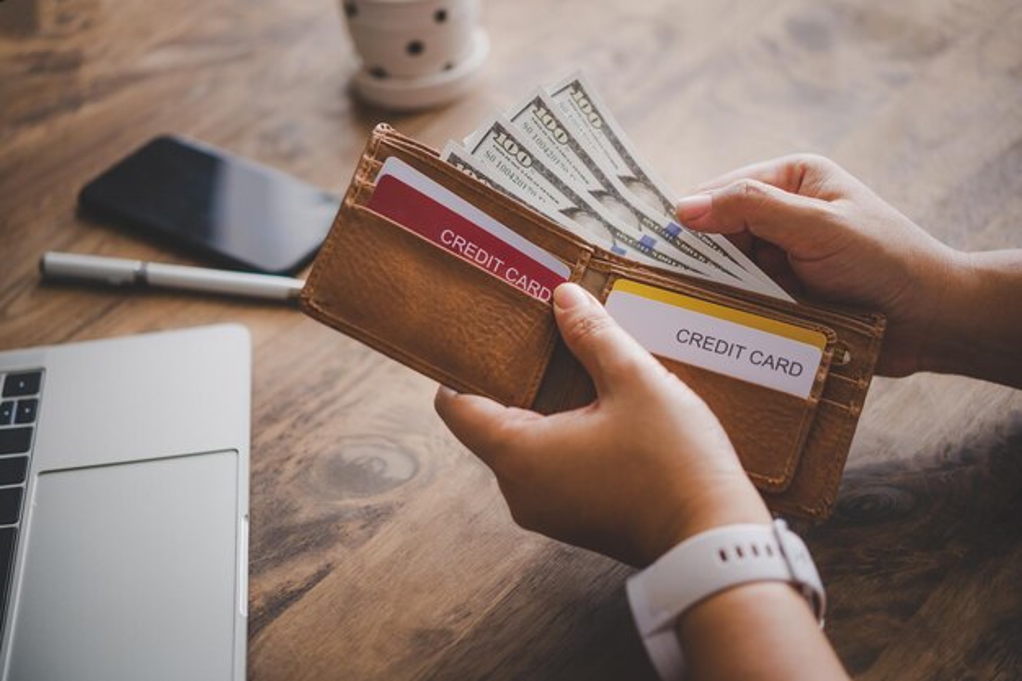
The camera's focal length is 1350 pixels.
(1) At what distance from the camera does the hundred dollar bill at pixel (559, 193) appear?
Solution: 555 millimetres
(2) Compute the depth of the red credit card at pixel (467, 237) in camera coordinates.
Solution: 526 millimetres
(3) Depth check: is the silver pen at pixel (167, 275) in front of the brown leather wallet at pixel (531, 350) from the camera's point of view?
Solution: no
